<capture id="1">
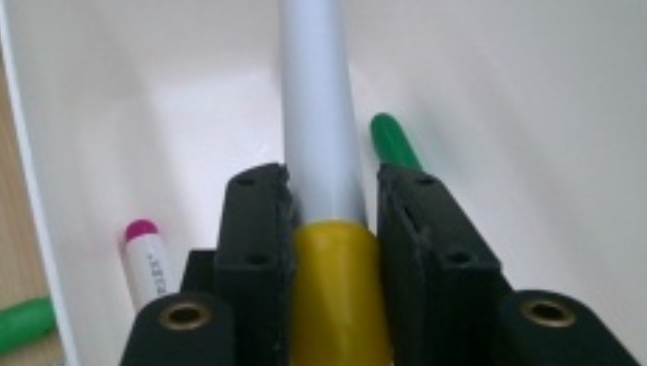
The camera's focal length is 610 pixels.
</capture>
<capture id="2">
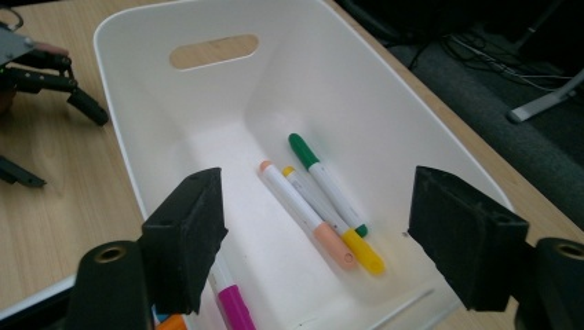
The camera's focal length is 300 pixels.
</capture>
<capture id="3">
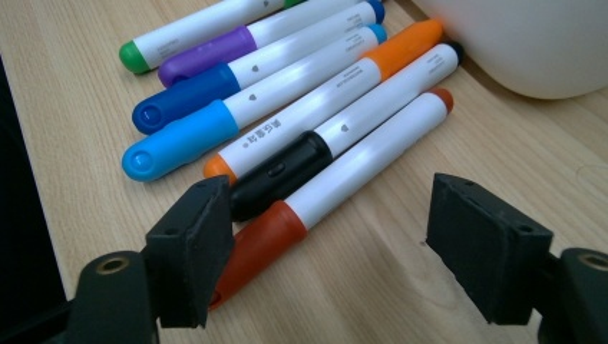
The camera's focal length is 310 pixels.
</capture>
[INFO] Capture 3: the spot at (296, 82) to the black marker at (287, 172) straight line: 5cm.
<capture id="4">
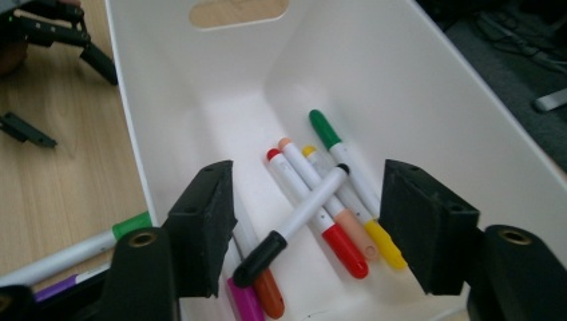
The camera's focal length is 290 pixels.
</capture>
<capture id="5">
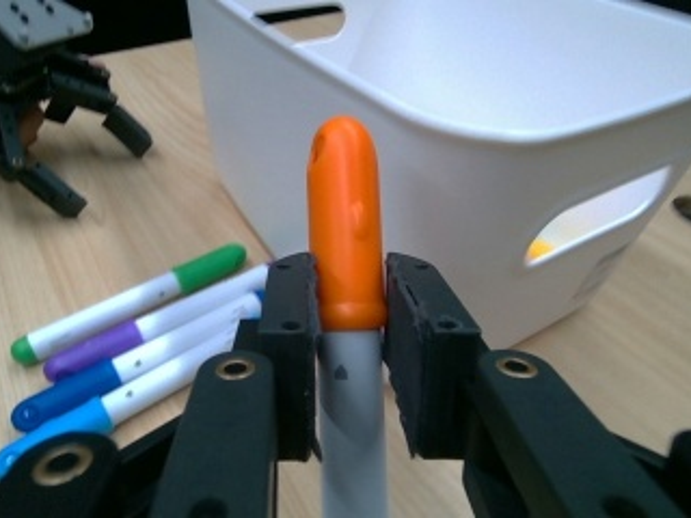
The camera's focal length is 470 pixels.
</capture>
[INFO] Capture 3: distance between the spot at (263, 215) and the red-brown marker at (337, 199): 3cm.
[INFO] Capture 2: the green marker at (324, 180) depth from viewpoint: 31cm.
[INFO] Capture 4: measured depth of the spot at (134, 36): 19cm.
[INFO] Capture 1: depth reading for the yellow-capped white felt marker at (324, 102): 13cm.
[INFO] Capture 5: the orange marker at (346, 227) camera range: 10cm.
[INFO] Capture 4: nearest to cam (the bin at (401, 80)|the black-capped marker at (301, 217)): The bin.
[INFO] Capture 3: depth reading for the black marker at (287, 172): 12cm.
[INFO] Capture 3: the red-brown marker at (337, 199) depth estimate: 12cm.
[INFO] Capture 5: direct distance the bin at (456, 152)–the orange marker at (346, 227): 5cm.
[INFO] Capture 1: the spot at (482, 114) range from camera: 27cm.
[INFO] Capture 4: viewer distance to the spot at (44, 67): 30cm.
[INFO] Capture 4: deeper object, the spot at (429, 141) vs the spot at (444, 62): The spot at (429, 141).
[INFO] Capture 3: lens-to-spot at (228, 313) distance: 11cm.
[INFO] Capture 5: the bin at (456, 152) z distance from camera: 14cm.
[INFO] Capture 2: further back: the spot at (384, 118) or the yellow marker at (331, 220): The yellow marker at (331, 220).
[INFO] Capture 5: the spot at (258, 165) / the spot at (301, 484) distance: 16cm.
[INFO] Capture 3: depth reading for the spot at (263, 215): 11cm.
